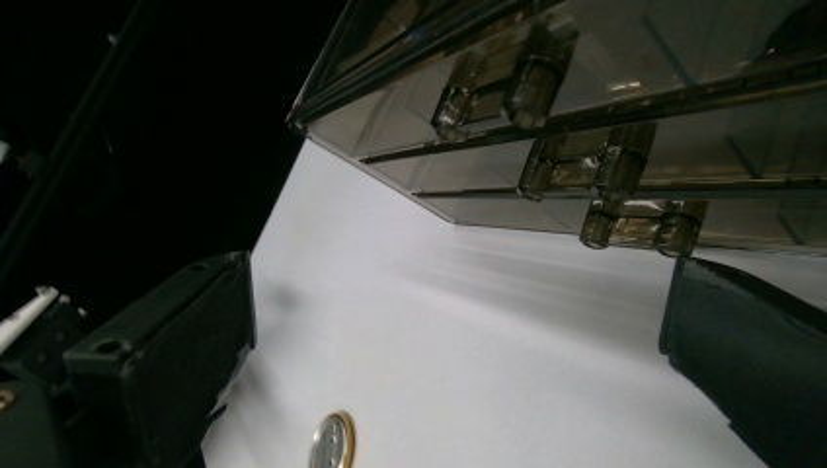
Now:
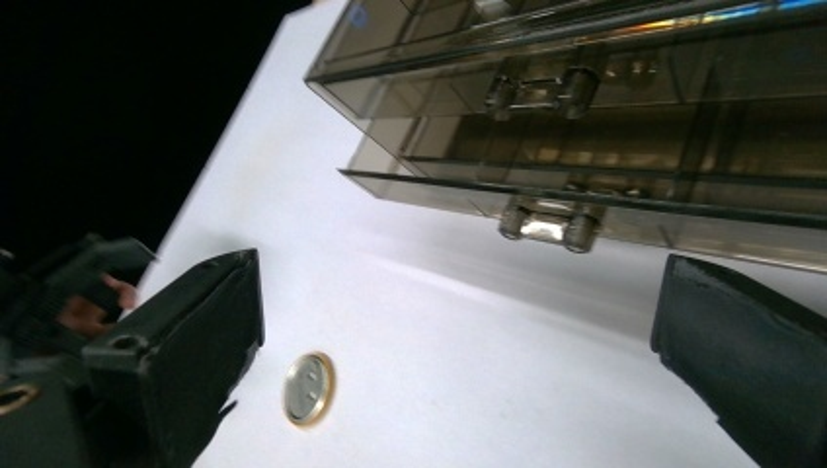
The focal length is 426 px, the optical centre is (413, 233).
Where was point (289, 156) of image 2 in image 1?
[334, 201]
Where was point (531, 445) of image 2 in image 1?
out of view
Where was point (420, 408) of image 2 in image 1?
out of view
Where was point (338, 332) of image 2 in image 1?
[362, 389]
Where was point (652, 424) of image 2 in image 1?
out of view
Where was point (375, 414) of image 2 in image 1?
out of view
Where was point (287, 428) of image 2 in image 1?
out of view
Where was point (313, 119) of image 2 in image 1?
hidden
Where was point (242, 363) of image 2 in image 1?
on the gripper
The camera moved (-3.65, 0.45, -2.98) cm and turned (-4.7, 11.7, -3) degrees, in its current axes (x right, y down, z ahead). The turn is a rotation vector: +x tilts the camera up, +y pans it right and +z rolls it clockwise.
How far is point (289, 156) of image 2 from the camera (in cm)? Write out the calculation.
Same point in image 1: (334, 201)
Lens distortion: small
With the camera's turn undone = (334, 201) rotated by (4.7, -11.7, 3) degrees = (241, 156)
Shift in x = 241 − 289 = -48 px
Pixels from centre = 241 − 413 = -172 px
Depth = (focal length × move right − pixels from centre × move ahead) / shift = (426 × (-3.65) − (-172) × (-2.98)) / (-48) = (-1554.9 − 512.56) / (-48) = -2067.46 / (-48) = 43.1 cm
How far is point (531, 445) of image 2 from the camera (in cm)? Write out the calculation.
Same point in image 1: out of view, so can't triangulate
Depth ≈ 17.0 cm
